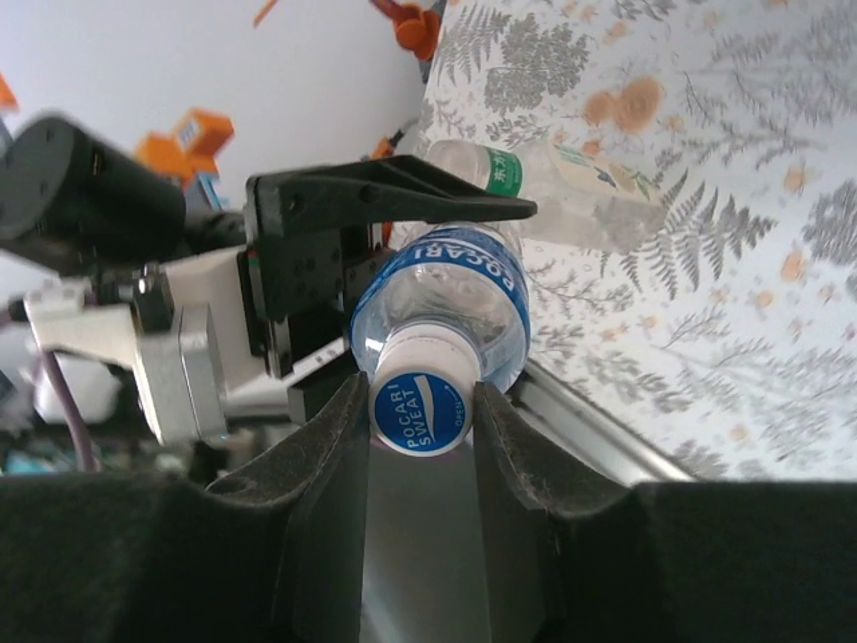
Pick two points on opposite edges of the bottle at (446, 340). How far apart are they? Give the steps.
True size ≈ 6.3 cm
Opposite edges: (351, 340), (529, 340)
Size in the image = 529 - 351 = 178 px
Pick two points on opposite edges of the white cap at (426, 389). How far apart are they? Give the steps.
True size ≈ 2.6 cm
Opposite edges: (374, 380), (472, 398)
Size in the image = sqrt((472 - 374)^2 + (398 - 380)^2) = 100 px
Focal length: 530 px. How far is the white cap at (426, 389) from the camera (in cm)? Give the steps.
Depth = focal length * true size / size in the image = 530 * 2.6 / 100 = 13.8 cm
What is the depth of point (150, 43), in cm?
61.2
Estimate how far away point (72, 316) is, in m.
0.169
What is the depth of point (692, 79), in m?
0.410
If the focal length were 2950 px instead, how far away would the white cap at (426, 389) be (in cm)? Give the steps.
Depth = focal length * true size / size in the image = 2950 * 2.6 / 100 = 76.7 cm
